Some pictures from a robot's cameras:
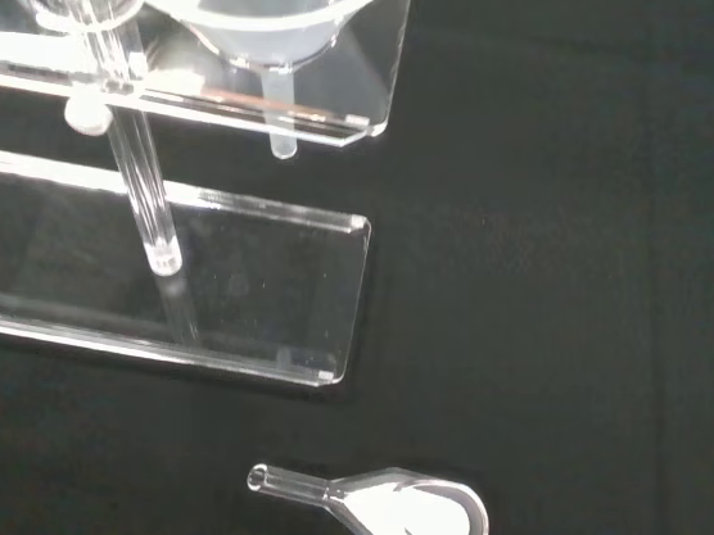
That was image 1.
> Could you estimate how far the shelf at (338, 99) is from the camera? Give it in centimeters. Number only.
22.8
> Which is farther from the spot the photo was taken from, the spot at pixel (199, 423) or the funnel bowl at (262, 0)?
spot at pixel (199, 423)
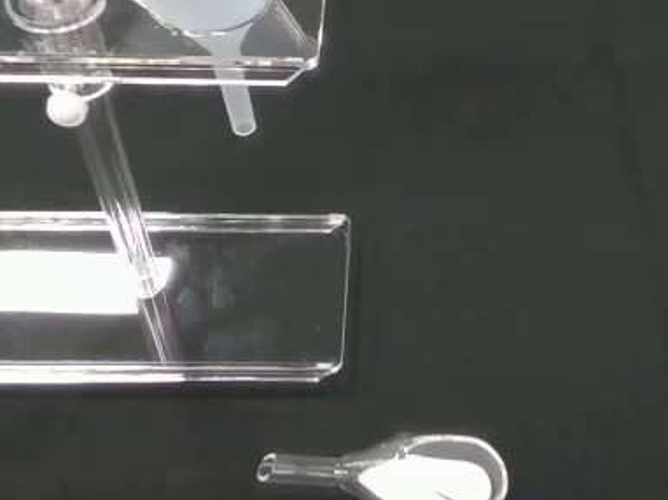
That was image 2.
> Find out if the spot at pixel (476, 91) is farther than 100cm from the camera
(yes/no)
no
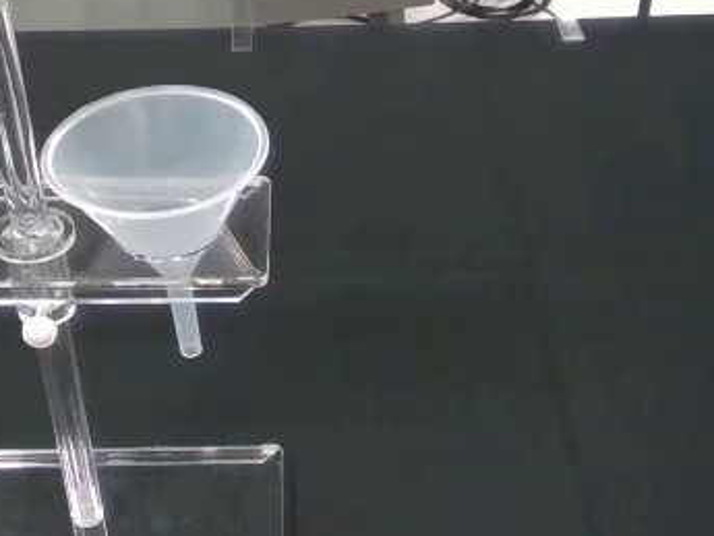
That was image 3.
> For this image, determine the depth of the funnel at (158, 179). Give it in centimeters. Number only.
52.1
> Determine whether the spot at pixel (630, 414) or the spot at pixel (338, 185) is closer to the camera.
spot at pixel (630, 414)
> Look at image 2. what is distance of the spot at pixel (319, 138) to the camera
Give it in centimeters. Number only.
60.4
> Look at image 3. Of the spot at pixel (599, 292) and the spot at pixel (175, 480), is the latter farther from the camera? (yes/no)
no
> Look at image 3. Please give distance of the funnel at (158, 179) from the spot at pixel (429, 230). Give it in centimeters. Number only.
34.4
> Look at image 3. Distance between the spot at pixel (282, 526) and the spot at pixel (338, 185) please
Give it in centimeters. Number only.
31.1
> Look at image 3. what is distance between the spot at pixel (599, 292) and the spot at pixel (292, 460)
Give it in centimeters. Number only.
23.7
